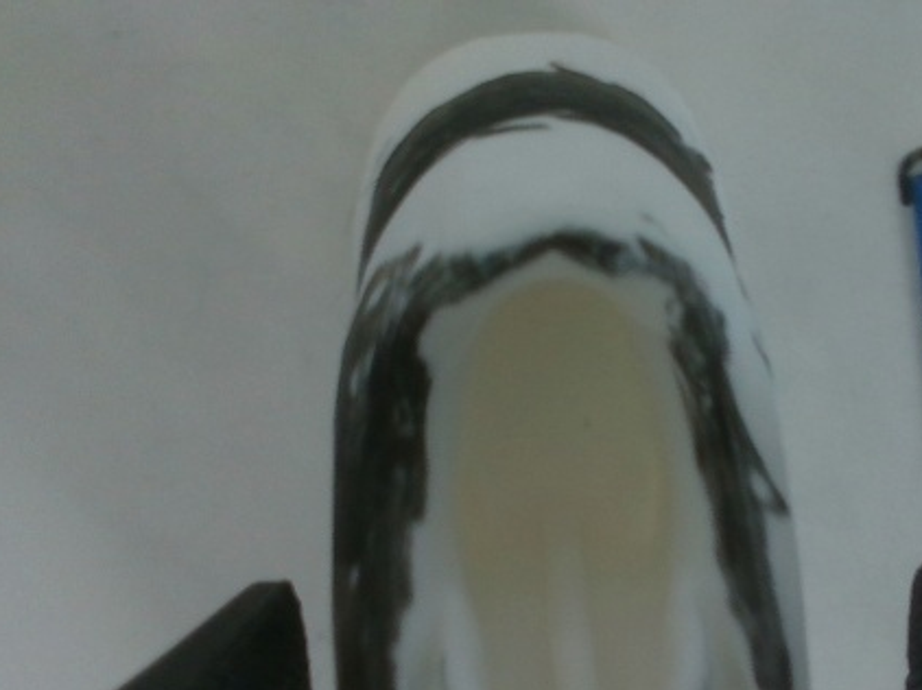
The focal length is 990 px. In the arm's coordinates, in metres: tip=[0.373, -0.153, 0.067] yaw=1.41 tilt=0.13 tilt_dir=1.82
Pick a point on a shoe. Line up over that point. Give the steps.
Shoe: at (566, 588)
Spot straight below the gripper: (615, 651)
Error right in the picture ≈ -0.007 m
Error up in the picture ≈ 0.016 m
Picture right, in the arm's axes = (cos(yaw), sin(yaw)) = (cos(1.41), sin(1.41)) = (0.160, 0.987)
Picture up, in the arm's axes = (-sin(yaw), cos(yaw)) = (-0.987, 0.160)
Move = error right × picture right + error up × picture up = -0.007 × (0.160, 0.987) + 0.016 × (-0.987, 0.160) = (-0.017, -0.004) m
New position = tip + move = (0.373, -0.153) + (-0.017, -0.004) = (0.356, -0.157) m
Distance to move = √((-0.017)² + (-0.004)²) = 0.017 m
Lined up before moving (within 0.02 m)? 0.017 < 0.02, so yes
